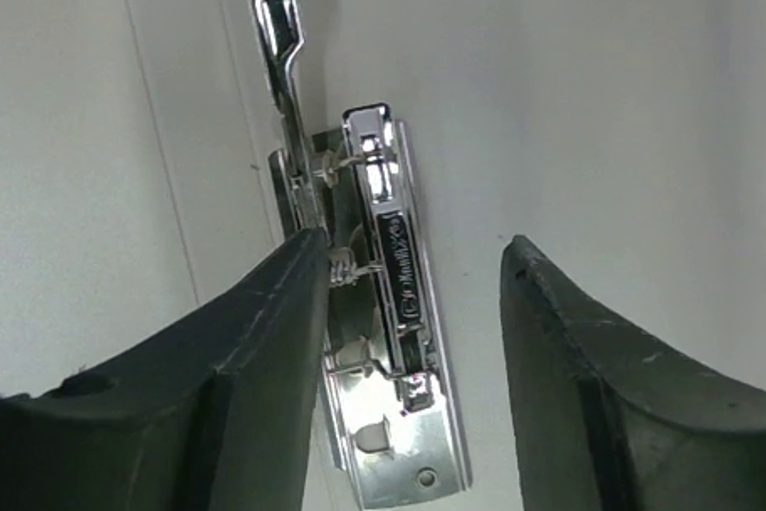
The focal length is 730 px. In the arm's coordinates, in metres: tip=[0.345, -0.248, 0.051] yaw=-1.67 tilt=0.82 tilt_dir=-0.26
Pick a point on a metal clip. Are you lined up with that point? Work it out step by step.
Metal clip: pixel (345, 185)
Where the gripper would land, going straight down: (397, 241)
Gap right in the image ~ -0.011 m
Gap up in the image ~ 0.013 m
Image right, in the arm's axes = (cos(yaw), sin(yaw)) = (cos(-1.67), sin(-1.67)) = (-0.099, -0.995)
Image up, in the arm's axes = (-sin(yaw), cos(yaw)) = (0.995, -0.099)
Move = gap right * image right + gap up * image up = -0.011 * (-0.099, -0.995) + 0.013 * (0.995, -0.099) = (0.014, 0.010) m
Target = tip + move = (0.345, -0.248) + (0.014, 0.010) = (0.359, -0.238) m
Length of the move = sqrt(0.014**2 + 0.010**2) = 0.017 m
Lined up (within 0.02 m)? 0.017 < 0.02, so yes
